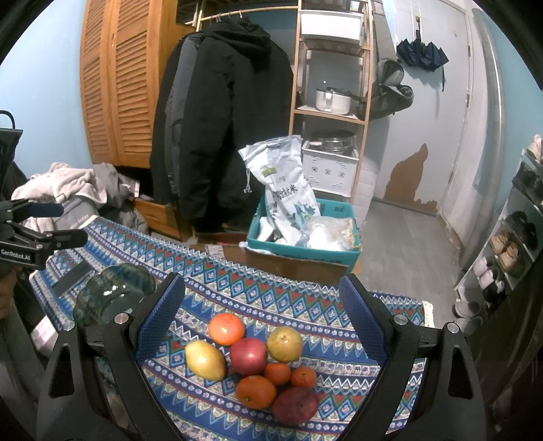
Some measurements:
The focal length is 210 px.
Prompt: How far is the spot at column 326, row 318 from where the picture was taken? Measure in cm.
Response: 39.9 cm.

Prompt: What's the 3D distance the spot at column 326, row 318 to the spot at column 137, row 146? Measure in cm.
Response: 103.0 cm.

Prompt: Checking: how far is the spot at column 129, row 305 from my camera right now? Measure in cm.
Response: 39.6 cm.

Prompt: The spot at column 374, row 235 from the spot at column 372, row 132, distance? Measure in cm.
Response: 65.3 cm.

